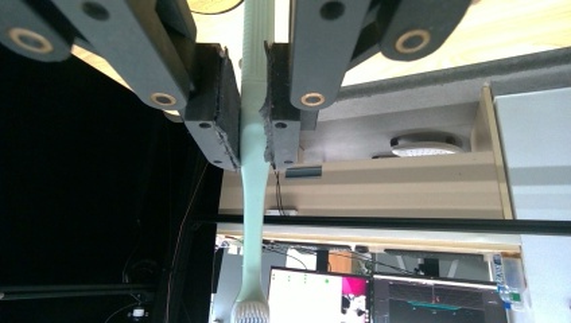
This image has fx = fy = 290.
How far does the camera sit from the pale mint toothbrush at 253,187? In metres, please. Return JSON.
{"value_m": 0.11}

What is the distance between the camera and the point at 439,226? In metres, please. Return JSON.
{"value_m": 1.01}

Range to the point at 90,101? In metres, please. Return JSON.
{"value_m": 1.23}

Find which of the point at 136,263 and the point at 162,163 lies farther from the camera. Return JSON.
{"value": "point at 162,163"}

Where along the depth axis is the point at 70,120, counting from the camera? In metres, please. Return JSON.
{"value_m": 1.16}

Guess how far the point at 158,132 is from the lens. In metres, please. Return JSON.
{"value_m": 1.56}

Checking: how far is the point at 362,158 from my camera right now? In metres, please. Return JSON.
{"value_m": 2.42}

